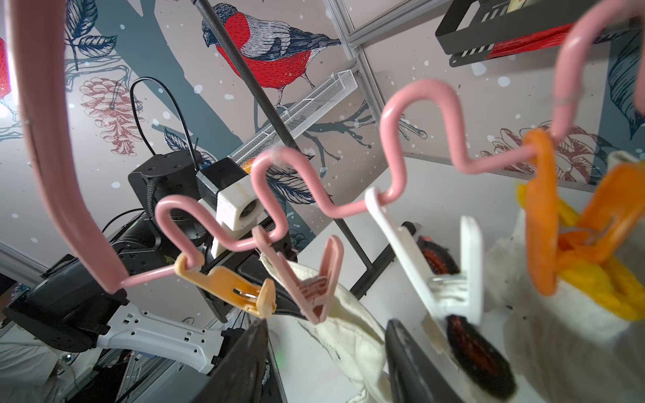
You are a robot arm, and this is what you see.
**Question:** Sideways move to line up with the peach clothespin at pixel (x=254, y=298), please.
a: 62 mm to the left
b: 62 mm to the right
**Answer:** a: 62 mm to the left

**Question:** Along the tool's pointing axis, how far past the tip is the peach clothespin at pixel (x=254, y=298)?
a: 163 mm
b: 78 mm
**Answer:** b: 78 mm

